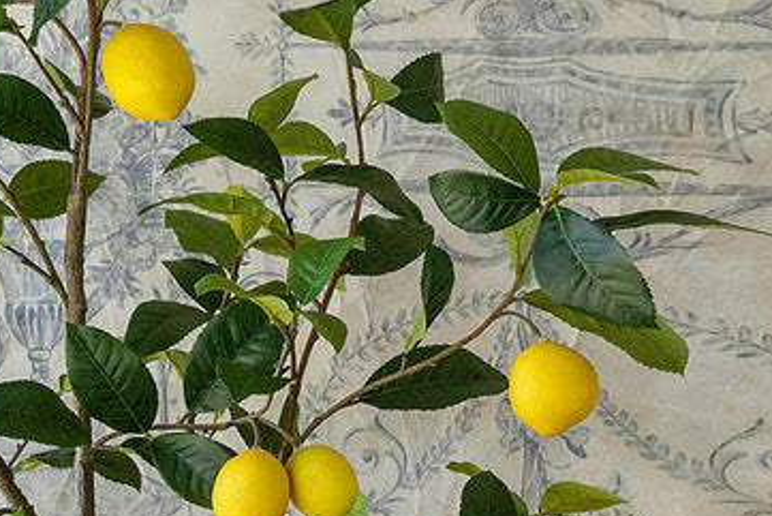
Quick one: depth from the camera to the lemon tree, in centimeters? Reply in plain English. Looking through the camera, the lemon tree is about 167 cm away.
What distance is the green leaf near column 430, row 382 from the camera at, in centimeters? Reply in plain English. The distance from the camera to the green leaf near column 430, row 382 comes out to 172 cm.
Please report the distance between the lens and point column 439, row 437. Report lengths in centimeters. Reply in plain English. Point column 439, row 437 is at a depth of 201 cm.
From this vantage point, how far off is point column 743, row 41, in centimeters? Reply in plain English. Measured from the camera, point column 743, row 41 is 203 cm away.
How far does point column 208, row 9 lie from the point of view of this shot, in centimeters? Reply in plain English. Relative to the camera, point column 208, row 9 sits at a depth of 202 cm.
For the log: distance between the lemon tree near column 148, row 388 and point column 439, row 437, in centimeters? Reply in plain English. The real-world distance between the lemon tree near column 148, row 388 and point column 439, row 437 is approximately 39 cm.
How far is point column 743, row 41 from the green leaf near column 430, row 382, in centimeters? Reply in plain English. Measured in 3D, the distance from point column 743, row 41 to the green leaf near column 430, row 382 is 45 cm.
